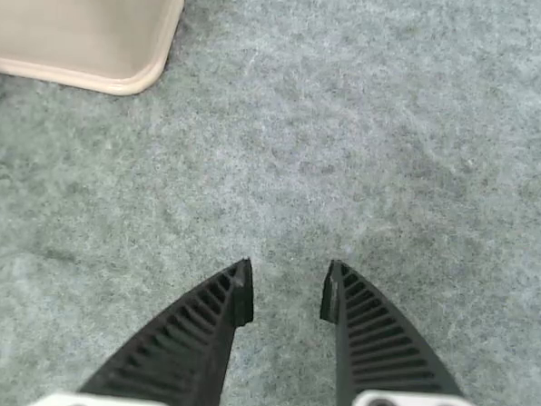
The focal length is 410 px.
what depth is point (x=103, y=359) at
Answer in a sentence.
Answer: The estimated depth of point (x=103, y=359) from the camera is 15.4 cm.
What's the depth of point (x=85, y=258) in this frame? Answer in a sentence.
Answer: Point (x=85, y=258) has a depth from the camera of 16.6 cm.
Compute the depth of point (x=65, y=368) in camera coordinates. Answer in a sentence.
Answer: The camera is separated from point (x=65, y=368) by 15.2 cm.
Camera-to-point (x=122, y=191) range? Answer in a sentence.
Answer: Point (x=122, y=191) lies at roughly 17.6 cm from the camera.
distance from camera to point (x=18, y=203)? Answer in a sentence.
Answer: The scene depth at point (x=18, y=203) is 17.3 cm.
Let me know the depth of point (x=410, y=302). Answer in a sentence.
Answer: In camera coordinates, point (x=410, y=302) has a depth of 16.4 cm.
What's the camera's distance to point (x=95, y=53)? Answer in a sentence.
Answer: The distance from the camera to point (x=95, y=53) is 17.2 cm.
